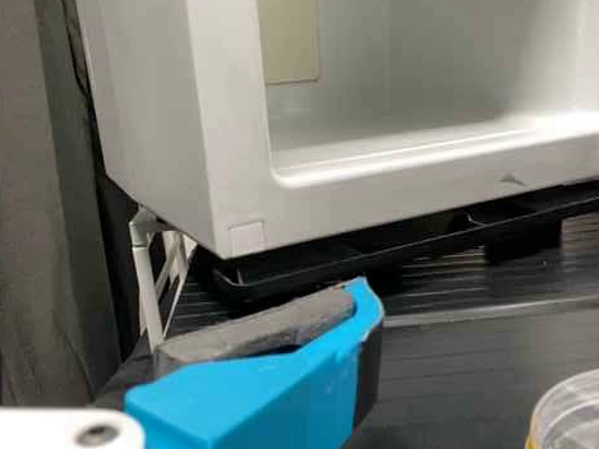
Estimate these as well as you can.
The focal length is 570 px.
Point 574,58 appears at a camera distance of 17in.
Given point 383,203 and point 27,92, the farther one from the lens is point 27,92.
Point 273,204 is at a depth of 12in.
